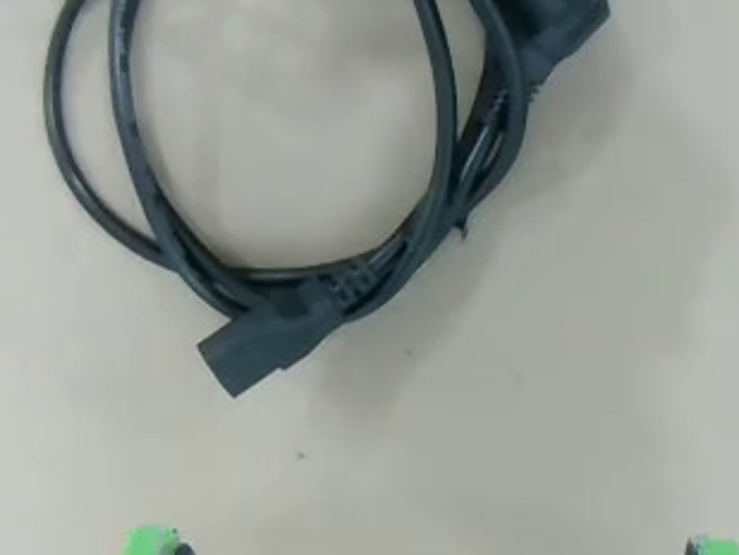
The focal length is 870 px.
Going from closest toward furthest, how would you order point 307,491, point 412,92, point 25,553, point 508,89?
point 508,89 < point 412,92 < point 307,491 < point 25,553

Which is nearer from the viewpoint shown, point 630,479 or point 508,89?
point 508,89

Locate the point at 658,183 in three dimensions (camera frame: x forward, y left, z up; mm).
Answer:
(274, -95, 32)

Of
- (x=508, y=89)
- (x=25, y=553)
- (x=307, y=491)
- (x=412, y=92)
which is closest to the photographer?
(x=508, y=89)

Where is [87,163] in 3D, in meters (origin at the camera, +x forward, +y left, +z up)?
(0.321, 0.109, 0.043)

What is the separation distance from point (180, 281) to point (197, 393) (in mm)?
43

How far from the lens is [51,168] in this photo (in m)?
0.33

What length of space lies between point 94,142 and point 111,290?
0.185 ft

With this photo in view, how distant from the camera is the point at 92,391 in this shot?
33.5 centimetres

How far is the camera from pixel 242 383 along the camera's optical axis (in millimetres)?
280

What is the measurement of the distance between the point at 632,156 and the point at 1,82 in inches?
9.65

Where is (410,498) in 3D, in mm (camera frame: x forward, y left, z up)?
(310, -14, -80)

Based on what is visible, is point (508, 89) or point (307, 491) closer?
point (508, 89)

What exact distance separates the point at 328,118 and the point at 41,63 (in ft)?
0.40

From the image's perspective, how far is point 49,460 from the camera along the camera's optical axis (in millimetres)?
346

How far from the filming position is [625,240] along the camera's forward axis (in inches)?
11.01

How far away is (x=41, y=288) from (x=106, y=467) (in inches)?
2.99

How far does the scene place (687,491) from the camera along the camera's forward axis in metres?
0.29

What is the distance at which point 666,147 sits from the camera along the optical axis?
27.2 cm

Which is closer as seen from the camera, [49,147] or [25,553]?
[49,147]

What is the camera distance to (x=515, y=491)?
30.1 cm

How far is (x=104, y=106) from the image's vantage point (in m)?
0.32

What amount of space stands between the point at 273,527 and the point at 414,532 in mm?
55
